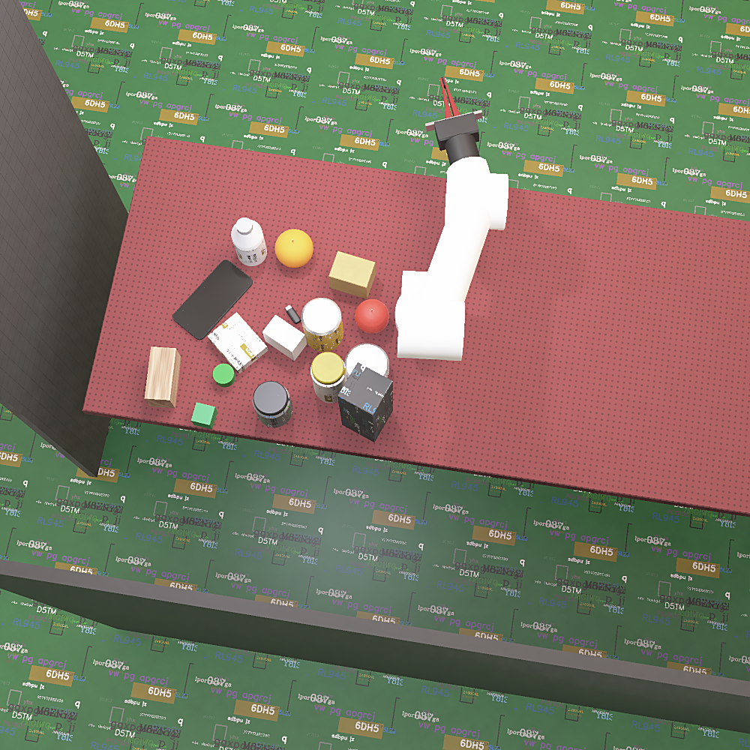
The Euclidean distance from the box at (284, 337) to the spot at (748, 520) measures 1.3 metres.
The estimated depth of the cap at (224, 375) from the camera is 2.3 metres.
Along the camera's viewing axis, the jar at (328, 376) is 2.2 metres out.
